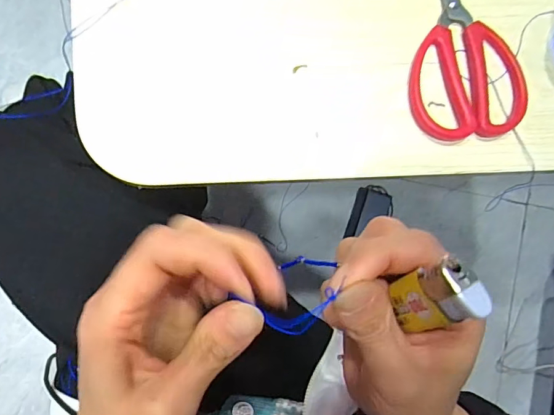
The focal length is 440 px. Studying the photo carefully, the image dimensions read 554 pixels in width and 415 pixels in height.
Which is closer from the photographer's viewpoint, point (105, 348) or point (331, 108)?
point (105, 348)

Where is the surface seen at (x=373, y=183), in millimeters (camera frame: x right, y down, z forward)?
(180, -40, 881)

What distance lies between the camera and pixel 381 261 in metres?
0.17

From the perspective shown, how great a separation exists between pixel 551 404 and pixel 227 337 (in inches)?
37.71

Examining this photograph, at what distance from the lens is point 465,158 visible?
35.2 centimetres

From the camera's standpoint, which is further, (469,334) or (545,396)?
(545,396)

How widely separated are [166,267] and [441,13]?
30.7 cm

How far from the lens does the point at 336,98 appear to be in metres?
0.34

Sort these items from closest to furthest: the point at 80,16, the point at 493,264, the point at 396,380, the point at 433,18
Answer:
1. the point at 396,380
2. the point at 80,16
3. the point at 433,18
4. the point at 493,264

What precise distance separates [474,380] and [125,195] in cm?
76.8

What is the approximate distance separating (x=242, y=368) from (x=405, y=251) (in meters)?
0.24

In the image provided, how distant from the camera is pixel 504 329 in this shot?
922 millimetres

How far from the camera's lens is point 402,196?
91.0 centimetres

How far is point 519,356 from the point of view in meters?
0.90

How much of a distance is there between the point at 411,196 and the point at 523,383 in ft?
1.44

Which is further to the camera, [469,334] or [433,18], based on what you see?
[433,18]

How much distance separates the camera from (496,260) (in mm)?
924

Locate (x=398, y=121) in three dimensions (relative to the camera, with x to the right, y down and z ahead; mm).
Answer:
(87, -60, 345)

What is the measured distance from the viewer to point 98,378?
0.16m

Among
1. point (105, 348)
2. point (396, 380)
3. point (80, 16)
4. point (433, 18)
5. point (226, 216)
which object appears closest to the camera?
point (105, 348)

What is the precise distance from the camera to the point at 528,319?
3.022ft

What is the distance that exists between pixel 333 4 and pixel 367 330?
10.32 inches

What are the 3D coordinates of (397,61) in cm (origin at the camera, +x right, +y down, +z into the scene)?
(8.6, -10.4, 35.0)
